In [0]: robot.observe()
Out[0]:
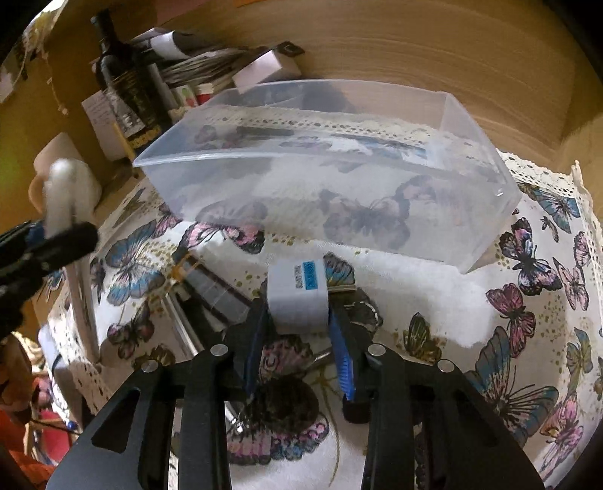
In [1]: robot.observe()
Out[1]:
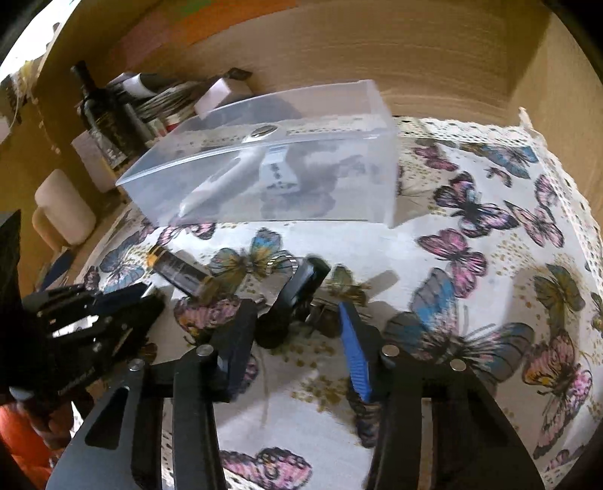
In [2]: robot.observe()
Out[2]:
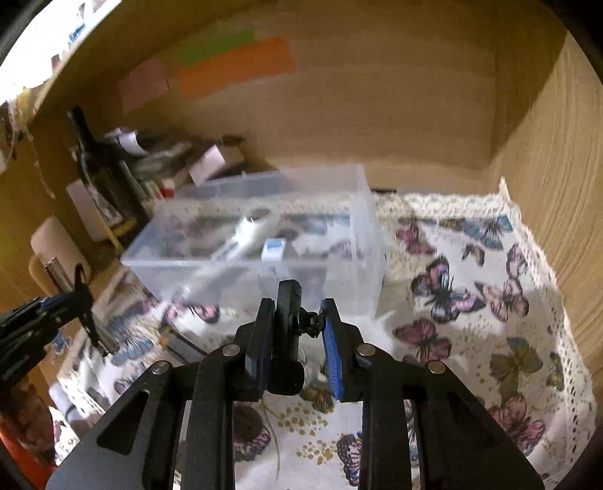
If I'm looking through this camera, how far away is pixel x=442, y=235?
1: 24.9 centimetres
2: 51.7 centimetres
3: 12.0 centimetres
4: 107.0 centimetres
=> 1
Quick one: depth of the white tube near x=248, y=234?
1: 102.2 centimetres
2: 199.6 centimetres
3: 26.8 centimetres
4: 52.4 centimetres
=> 3
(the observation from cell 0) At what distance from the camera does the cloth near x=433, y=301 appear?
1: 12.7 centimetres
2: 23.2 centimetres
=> 1
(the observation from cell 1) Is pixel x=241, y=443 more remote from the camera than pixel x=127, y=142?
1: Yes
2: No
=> 2
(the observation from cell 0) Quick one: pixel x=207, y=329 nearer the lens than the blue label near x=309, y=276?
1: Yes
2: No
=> 2
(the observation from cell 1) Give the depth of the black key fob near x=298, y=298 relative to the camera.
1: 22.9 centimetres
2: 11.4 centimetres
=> 2
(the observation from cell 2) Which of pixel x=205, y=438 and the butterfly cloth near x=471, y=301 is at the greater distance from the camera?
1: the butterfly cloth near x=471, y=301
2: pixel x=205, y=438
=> 1
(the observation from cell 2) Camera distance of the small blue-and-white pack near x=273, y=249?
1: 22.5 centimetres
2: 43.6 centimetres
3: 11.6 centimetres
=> 1
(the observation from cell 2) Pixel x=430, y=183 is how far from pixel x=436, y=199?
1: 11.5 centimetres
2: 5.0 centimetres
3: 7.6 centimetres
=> 3
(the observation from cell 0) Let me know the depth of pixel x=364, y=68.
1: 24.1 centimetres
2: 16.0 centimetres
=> 1
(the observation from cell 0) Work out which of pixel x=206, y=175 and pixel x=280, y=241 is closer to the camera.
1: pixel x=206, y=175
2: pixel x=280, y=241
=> 1
